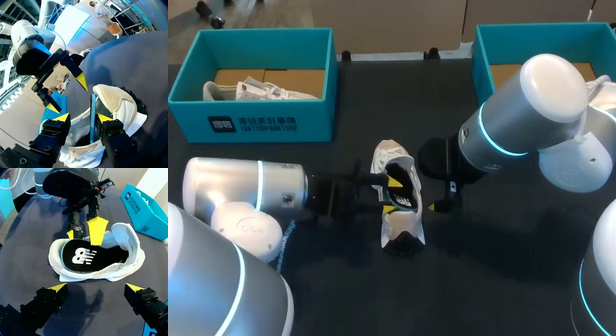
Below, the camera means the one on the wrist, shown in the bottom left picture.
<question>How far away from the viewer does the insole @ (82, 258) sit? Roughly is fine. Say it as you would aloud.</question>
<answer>fifteen centimetres</answer>
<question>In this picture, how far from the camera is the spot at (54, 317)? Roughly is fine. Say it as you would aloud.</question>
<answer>sixteen centimetres</answer>
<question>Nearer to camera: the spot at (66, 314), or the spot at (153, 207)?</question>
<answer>the spot at (66, 314)</answer>
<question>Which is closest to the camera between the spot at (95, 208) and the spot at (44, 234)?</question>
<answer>the spot at (95, 208)</answer>
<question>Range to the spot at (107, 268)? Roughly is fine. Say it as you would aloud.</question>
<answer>thirteen centimetres</answer>
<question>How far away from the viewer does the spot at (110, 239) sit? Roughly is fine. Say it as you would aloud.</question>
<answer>sixteen centimetres</answer>
